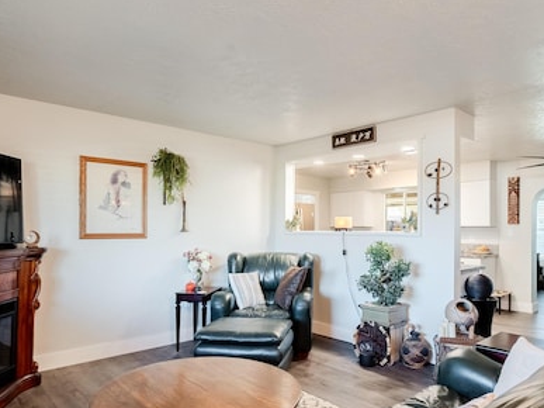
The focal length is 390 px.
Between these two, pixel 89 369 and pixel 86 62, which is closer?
pixel 86 62

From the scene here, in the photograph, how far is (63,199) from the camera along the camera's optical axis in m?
3.92

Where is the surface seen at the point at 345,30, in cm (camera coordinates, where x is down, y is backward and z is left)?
(-100, -228, -43)

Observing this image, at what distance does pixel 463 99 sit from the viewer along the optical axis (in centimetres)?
337

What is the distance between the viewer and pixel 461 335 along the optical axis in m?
3.04

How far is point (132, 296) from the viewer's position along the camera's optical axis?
4238 millimetres

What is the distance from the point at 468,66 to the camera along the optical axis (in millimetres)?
2698

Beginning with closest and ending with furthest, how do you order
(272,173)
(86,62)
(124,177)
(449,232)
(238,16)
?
1. (238,16)
2. (86,62)
3. (449,232)
4. (124,177)
5. (272,173)

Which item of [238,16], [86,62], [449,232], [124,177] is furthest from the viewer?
[124,177]

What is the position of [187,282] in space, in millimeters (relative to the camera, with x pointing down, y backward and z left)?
(928, -4617, 974)

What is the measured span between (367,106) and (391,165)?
3658 millimetres

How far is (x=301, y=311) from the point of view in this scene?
373 cm

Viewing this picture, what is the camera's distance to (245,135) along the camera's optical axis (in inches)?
195

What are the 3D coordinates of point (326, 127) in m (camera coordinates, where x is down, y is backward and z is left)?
(-0.86, -4.44, -0.64)

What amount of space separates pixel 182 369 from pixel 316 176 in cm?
654

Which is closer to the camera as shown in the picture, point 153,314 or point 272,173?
point 153,314

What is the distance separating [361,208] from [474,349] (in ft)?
20.5

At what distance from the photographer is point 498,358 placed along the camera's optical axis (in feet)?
6.79

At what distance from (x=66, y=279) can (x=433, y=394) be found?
3.46 m

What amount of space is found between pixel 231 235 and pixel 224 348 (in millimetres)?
2000

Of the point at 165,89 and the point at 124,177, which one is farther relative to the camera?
the point at 124,177

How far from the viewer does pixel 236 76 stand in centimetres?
304

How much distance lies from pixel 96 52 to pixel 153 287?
2.55 m
